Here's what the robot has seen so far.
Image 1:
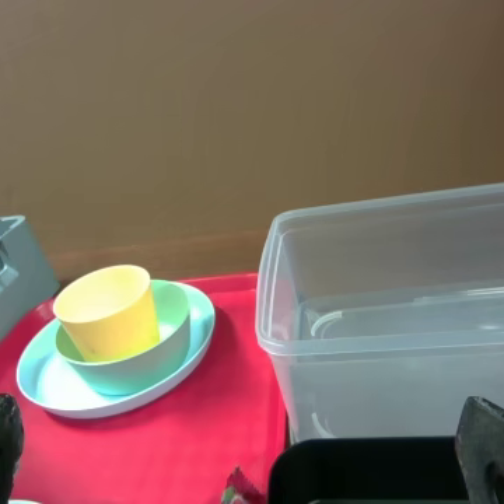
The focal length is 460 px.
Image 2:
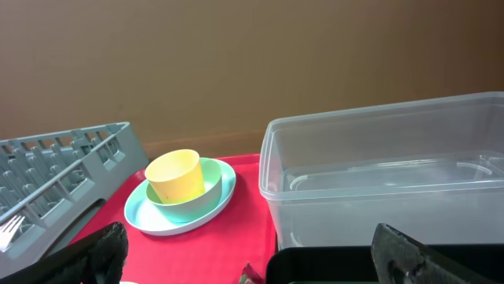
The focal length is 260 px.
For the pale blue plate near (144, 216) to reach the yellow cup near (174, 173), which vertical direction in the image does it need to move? up
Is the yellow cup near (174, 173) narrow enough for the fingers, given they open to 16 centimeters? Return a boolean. true
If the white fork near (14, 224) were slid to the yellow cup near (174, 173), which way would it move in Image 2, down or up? up
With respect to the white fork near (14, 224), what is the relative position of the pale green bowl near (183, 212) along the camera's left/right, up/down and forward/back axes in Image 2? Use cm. right 20.2 centimeters, up 0.7 centimeters, forward 3.0 centimeters
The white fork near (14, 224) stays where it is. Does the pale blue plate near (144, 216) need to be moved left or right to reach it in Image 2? left
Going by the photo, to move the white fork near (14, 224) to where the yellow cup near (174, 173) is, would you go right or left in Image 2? right
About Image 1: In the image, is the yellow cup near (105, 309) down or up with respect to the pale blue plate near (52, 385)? up
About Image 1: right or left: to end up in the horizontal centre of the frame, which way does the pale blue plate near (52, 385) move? right
